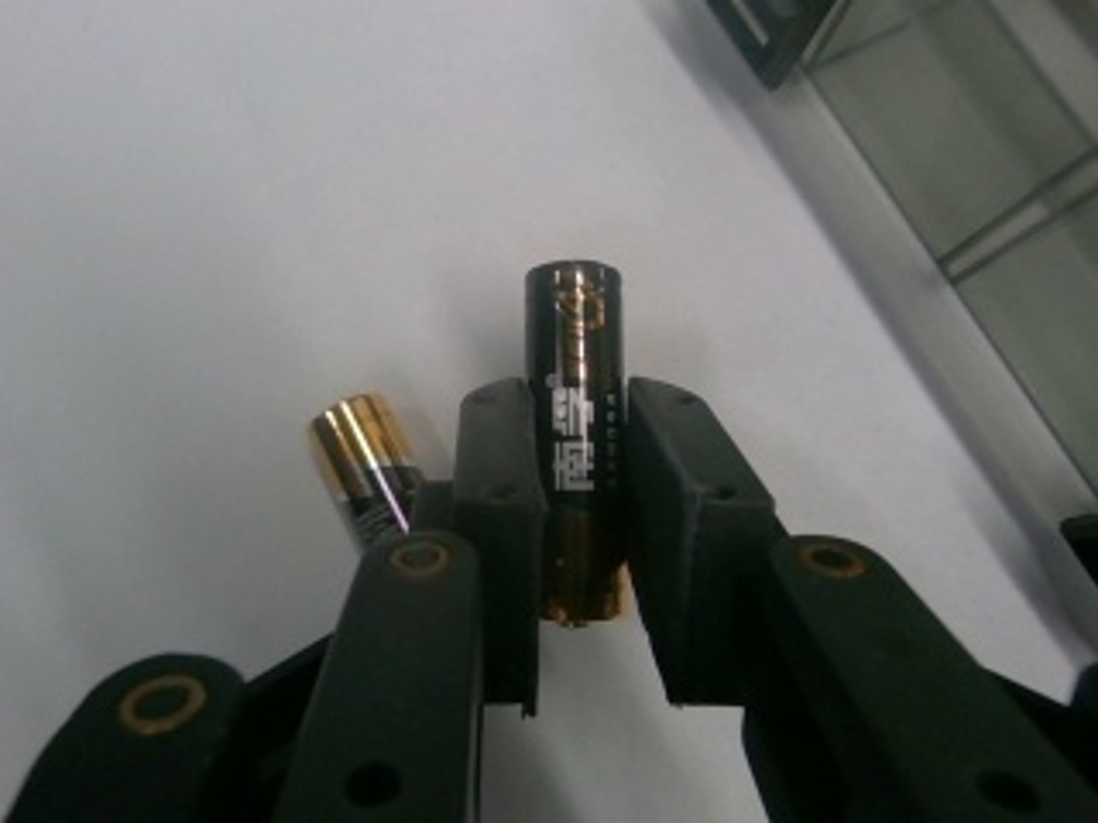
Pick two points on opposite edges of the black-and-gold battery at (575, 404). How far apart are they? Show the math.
Physical size ≈ 4.7 cm
Endpoints: (570, 261), (584, 621)
Size in the image = √((584 − 570)² + (621 − 261)²) = 360 px
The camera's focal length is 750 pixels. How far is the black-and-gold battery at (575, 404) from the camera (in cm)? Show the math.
Distance = focal length × physical size ÷ size in the image = 750 × 4.7 ÷ 360 = 9.8 cm
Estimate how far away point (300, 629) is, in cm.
12.6
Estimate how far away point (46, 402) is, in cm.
13.5
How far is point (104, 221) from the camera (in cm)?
14.2
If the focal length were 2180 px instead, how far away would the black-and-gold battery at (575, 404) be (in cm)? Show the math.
Distance = focal length × physical size ÷ size in the image = 2180 × 4.7 ÷ 360 = 28.5 cm
